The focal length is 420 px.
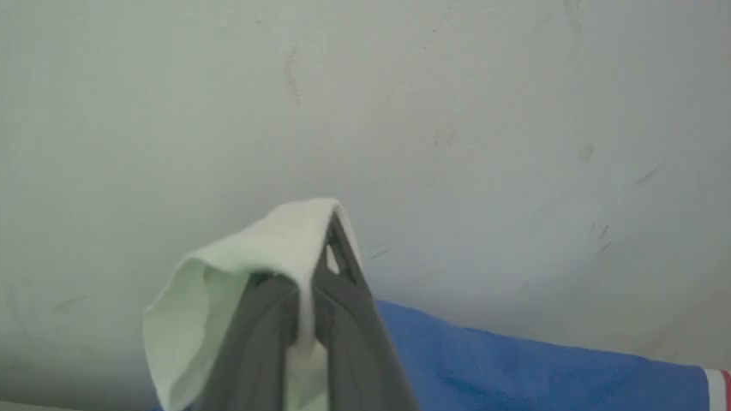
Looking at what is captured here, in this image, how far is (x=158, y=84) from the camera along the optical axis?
19.9 cm

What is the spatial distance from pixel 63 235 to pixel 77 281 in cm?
4.4

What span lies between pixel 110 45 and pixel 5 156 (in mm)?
95

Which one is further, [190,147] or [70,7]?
[190,147]

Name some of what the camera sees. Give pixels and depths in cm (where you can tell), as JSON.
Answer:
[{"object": "garment", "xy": [529, 393]}, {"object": "pale wall", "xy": [289, 34], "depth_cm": 19.4}]

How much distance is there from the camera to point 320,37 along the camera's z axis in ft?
0.650

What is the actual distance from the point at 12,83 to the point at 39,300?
0.174 metres

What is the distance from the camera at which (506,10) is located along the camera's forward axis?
206 mm

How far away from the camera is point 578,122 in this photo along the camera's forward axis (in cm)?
25.9

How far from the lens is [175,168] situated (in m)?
0.233

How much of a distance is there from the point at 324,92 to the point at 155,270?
0.173 m

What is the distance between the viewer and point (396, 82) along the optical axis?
22.1 cm

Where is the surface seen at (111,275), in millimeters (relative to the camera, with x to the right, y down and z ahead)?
(-174, 49, 279)

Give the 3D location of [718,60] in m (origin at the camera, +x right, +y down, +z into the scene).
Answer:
(0.200, -0.082, 0.247)

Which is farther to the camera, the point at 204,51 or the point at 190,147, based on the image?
the point at 190,147

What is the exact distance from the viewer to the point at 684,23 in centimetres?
22.8

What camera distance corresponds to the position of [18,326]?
0.980 ft

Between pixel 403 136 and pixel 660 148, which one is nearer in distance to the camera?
pixel 403 136
